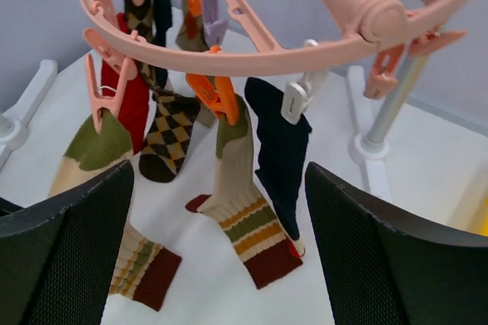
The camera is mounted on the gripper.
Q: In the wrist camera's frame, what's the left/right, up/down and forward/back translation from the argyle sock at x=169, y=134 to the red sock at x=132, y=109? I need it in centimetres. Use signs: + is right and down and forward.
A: -3.9, -3.7, -6.9
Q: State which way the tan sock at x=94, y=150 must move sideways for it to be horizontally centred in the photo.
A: right
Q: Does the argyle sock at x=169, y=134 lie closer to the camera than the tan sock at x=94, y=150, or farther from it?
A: farther
